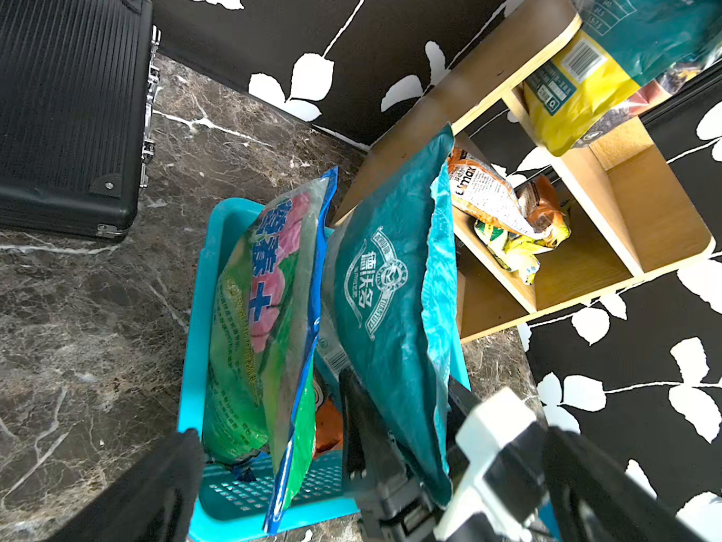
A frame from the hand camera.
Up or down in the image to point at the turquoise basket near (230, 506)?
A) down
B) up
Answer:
A
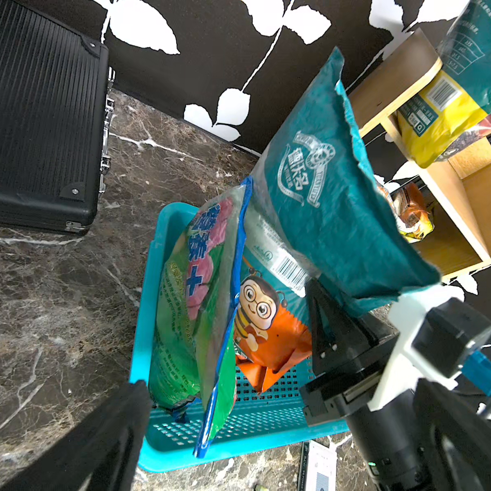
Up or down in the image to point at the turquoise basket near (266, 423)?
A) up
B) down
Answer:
B
